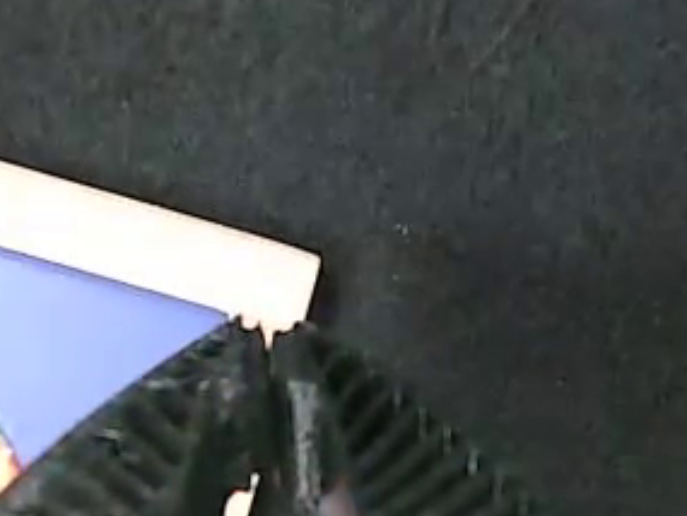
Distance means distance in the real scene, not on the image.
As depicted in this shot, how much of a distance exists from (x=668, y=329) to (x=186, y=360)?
75 millimetres

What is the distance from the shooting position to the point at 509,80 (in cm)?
15.6

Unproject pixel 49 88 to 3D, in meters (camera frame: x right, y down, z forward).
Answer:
(-0.042, -0.025, 0.158)

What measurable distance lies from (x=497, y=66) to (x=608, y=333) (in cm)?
4.2

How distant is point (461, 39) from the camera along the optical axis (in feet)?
0.51

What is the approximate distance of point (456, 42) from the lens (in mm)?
156

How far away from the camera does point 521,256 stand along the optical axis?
0.16m

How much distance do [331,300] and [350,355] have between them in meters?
0.04

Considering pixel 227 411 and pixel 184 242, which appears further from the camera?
pixel 184 242

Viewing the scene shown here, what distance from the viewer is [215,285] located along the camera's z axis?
154 mm

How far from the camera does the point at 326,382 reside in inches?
4.73

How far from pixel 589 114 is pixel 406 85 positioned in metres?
0.03

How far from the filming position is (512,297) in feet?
0.52

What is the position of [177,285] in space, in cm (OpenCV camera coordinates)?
(-2.3, 0.4, 15.4)

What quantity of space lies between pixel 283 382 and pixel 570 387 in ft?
0.18

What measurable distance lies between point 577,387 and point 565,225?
0.02 metres

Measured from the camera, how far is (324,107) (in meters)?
0.16

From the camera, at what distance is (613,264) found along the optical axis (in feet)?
0.52

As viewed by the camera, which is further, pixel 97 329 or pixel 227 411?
pixel 97 329

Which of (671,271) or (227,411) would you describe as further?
(671,271)

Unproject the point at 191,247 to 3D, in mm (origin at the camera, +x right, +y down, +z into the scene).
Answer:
(-21, -2, 155)
